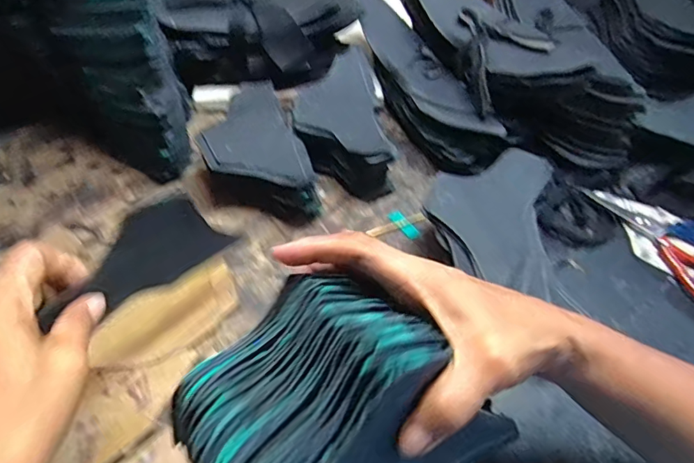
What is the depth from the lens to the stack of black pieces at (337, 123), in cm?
51.6
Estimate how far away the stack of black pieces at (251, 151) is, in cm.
48.6
